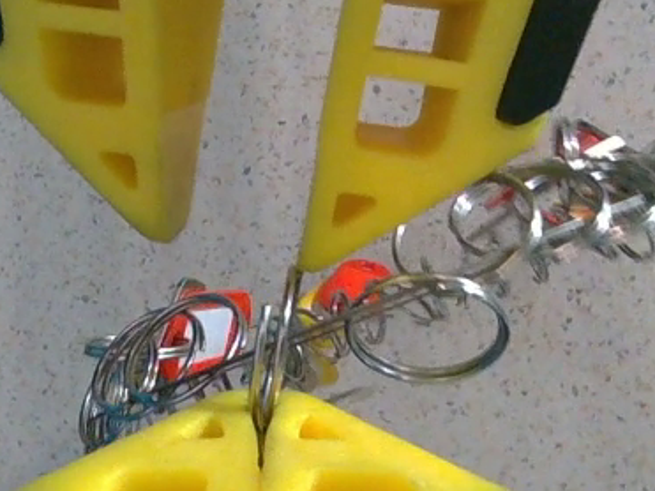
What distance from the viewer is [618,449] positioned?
30.4 centimetres

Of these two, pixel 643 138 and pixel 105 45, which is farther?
pixel 643 138

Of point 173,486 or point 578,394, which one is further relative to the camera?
point 578,394

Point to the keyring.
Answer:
(267, 366)

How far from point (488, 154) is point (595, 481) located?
0.27 meters

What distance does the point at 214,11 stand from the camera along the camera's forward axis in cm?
10.6

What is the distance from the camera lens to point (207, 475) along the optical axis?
0.234 ft

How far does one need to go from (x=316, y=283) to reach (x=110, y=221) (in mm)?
119

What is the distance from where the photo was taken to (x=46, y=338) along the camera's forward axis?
1.239 ft

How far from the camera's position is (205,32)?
0.334 feet

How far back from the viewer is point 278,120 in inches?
13.05

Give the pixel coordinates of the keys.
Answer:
[597, 189]

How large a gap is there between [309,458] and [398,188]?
33mm

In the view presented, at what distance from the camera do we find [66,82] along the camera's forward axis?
82 millimetres

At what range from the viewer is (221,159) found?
34.1cm

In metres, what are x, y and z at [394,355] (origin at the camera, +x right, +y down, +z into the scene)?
(0.030, 0.050, 0.326)

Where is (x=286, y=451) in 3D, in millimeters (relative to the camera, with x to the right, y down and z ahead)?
(-5, 22, 76)

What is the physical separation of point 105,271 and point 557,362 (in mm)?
226
